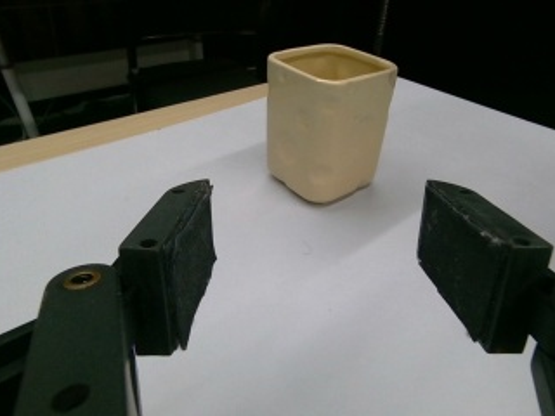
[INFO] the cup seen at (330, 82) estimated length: 14 centimeters
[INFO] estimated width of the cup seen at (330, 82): 10 centimeters
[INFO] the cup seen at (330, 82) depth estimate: 25 centimeters
